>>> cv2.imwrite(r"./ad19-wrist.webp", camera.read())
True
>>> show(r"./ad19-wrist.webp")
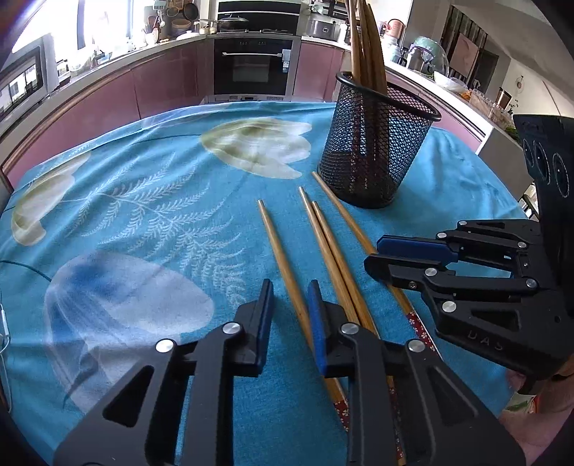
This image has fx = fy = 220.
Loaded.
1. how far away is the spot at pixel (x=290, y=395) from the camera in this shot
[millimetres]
92
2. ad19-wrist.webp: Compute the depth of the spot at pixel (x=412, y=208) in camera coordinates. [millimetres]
193
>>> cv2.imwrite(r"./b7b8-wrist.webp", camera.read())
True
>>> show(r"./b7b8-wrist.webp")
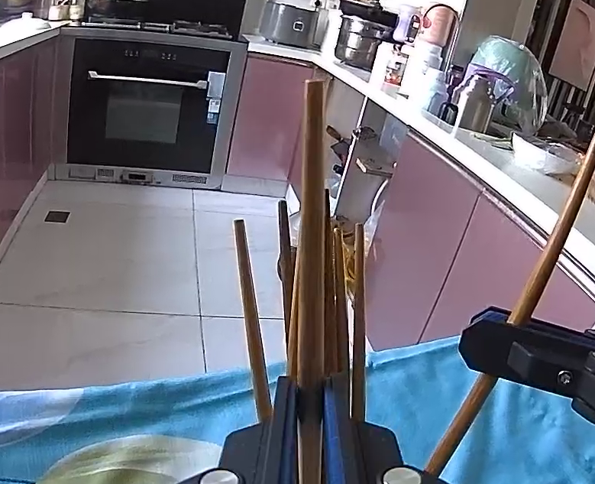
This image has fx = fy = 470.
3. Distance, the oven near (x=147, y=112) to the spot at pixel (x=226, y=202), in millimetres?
596
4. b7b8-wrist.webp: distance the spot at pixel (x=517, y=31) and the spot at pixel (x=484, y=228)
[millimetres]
1175
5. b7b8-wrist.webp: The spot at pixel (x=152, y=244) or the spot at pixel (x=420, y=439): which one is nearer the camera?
spot at pixel (x=420, y=439)
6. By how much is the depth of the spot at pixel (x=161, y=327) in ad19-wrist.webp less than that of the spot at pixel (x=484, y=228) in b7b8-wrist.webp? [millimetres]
826
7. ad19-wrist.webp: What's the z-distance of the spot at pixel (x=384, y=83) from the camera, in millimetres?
151
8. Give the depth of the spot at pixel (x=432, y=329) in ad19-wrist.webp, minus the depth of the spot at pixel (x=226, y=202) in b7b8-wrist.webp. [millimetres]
-2197
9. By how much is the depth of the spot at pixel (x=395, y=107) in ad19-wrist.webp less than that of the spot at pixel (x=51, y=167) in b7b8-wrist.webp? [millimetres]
2003
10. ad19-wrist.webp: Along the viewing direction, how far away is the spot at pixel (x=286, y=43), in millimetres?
1500
